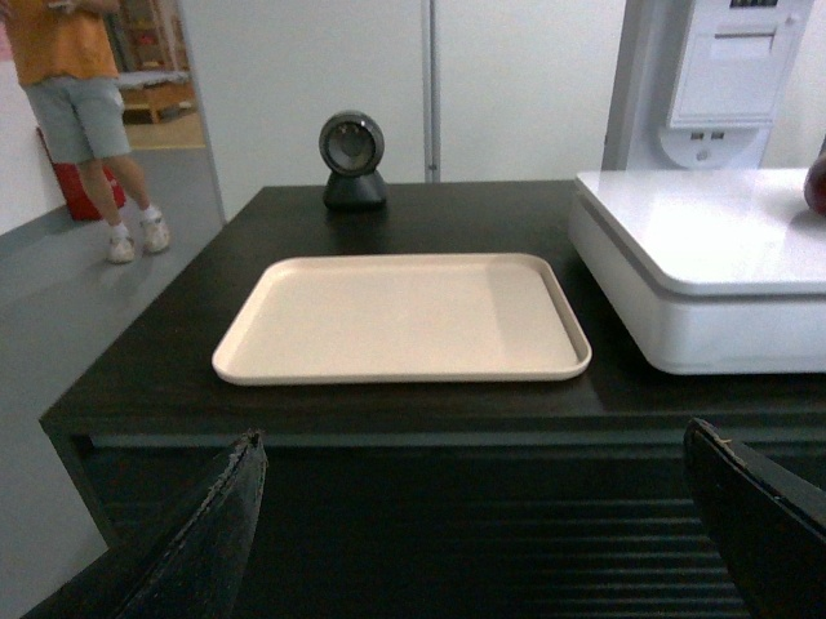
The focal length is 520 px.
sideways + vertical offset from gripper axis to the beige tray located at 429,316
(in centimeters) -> 0.4 centimeters left; 17.5 centimeters down
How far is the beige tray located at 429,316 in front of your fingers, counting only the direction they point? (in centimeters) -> 34.3 centimeters
